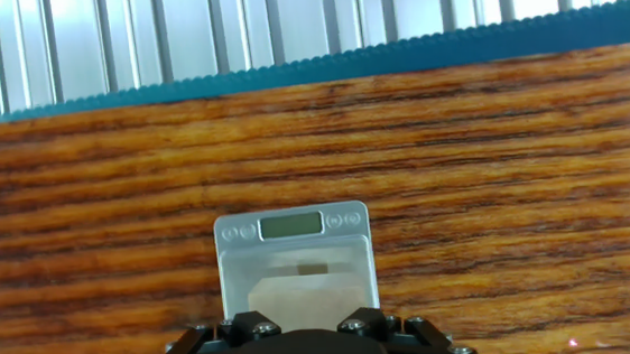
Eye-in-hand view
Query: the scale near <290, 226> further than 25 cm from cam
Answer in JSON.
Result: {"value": true}
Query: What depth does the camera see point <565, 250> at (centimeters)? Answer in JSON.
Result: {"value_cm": 34.9}
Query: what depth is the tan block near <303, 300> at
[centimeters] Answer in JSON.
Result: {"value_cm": 34.1}
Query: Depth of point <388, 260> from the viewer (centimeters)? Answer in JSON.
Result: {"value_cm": 35.2}
